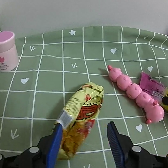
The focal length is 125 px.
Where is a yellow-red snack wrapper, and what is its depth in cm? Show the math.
Pixel: (81, 116)
Endpoints: (61, 112), (90, 129)
Size in the image = sqrt((90 - 61)^2 + (129 - 112)^2) = 34 px
Physical size ≈ 4.6 cm
Distance = focal length * physical size / size in the image = 125 * 4.6 / 34 = 16.9 cm
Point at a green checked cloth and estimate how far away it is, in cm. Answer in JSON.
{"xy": [4, 108], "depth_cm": 16.4}
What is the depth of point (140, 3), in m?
0.23
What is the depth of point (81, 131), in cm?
15.8
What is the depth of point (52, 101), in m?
0.19
